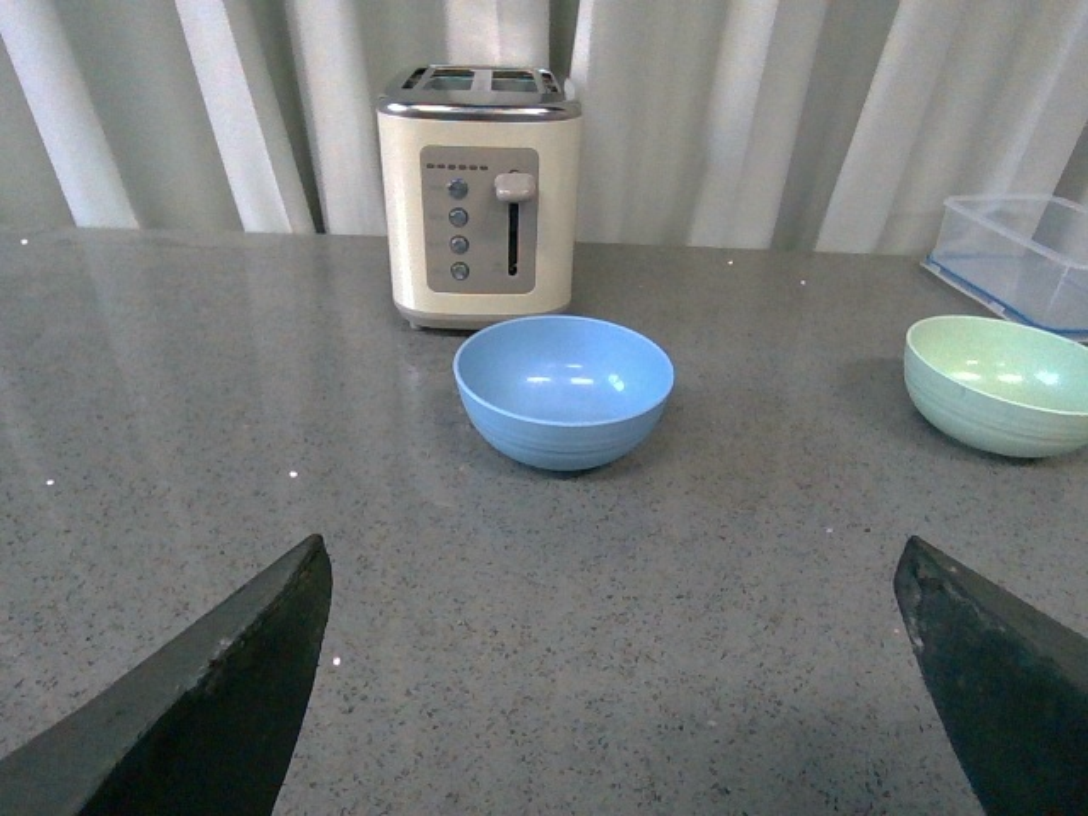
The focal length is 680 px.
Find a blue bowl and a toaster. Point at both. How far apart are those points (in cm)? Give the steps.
Blue bowl: at (561, 388), depth ≈ 47.6 cm
Toaster: at (480, 194), depth ≈ 49.9 cm
Offset across the image ≈ 15.5 cm
Depth offset = 49.9 - 47.6 = 2.3 cm
Distance = sqrt(offset across the image^2 + depth offset^2) = sqrt(15.5^2 + 2.3^2) = 15.7 cm
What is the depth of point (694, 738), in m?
0.272
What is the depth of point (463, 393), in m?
0.395
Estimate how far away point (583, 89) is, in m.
0.688
